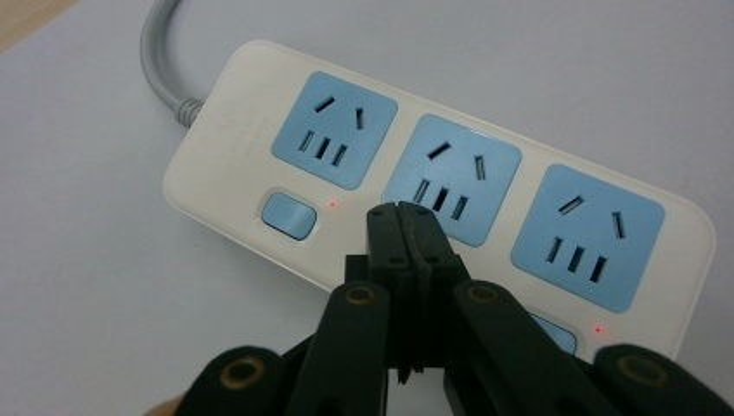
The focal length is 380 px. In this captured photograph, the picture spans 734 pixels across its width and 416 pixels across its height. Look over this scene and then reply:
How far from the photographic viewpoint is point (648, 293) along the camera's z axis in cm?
10.2

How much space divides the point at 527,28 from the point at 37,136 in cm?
23.2

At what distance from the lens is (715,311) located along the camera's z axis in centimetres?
12.5

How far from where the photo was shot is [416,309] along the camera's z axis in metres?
0.077

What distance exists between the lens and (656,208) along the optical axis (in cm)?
10.6

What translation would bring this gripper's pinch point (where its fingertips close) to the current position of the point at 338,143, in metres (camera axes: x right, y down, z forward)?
(-0.019, -0.028, 0.011)

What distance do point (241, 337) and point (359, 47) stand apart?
0.131 m

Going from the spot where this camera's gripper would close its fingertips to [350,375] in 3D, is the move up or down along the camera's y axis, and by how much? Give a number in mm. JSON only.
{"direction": "down", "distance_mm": 17}

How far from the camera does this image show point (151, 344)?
0.149m

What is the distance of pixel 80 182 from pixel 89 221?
2.0cm

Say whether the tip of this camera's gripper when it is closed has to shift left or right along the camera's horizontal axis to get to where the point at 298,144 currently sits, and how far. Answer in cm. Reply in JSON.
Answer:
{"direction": "left", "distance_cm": 3.3}

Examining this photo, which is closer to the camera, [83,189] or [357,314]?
[357,314]

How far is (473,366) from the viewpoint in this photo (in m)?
0.063

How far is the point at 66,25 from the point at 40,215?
101 millimetres

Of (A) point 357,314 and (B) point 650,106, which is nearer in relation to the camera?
(A) point 357,314

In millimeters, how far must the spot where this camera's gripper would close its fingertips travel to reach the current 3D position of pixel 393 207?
7

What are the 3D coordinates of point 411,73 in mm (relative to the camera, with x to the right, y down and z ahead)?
(20, -57, 159)

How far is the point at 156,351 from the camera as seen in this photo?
0.486 feet

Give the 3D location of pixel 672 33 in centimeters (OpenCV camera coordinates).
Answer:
(12.2, -6.9, 14.8)

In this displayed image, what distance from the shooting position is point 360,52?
165mm

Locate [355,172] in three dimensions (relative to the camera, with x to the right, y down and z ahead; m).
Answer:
(-0.003, -0.011, 0.121)

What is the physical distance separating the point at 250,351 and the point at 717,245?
157 millimetres

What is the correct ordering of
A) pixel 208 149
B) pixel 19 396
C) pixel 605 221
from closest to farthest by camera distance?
1. pixel 605 221
2. pixel 208 149
3. pixel 19 396

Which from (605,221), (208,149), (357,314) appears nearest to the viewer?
(357,314)

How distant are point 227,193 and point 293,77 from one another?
4.7cm

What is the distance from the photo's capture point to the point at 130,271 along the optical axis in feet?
0.516
